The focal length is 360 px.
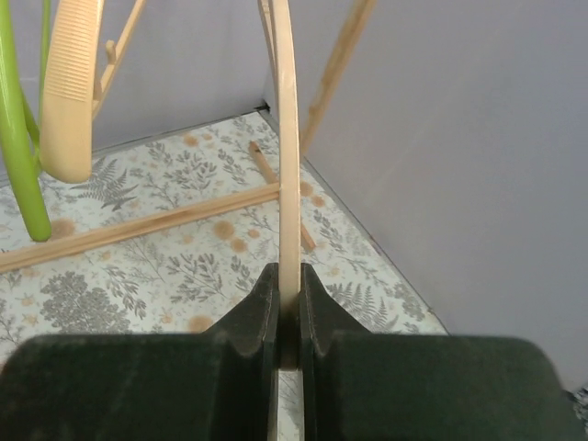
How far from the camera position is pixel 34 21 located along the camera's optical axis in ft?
1.61

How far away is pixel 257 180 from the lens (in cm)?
74.5

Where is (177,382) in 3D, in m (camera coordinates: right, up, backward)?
(-0.010, -0.014, -0.032)

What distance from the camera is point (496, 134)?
49.6cm

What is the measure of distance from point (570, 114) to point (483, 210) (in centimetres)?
17.3

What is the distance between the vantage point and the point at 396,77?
58.4 cm

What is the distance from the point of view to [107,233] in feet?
1.86

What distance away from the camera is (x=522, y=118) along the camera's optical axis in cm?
46.5

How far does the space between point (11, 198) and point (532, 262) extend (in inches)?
32.32

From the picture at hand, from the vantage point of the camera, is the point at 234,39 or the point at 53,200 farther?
the point at 234,39

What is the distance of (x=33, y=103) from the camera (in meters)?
0.57

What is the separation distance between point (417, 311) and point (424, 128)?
336mm

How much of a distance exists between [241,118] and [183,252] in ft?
1.21

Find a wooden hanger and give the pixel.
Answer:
(287, 184)

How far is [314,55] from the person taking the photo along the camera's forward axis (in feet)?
2.29

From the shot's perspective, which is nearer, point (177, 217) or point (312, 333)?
point (312, 333)

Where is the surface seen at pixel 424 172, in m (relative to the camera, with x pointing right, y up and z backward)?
(0.221, 0.089, -0.609)

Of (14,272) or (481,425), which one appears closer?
(481,425)
